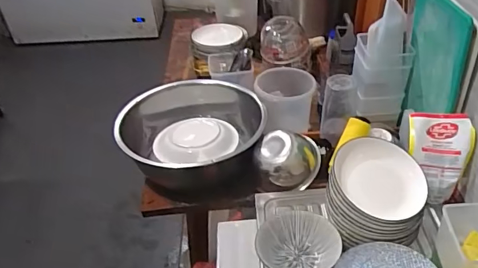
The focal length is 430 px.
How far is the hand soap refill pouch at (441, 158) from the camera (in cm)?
97.2
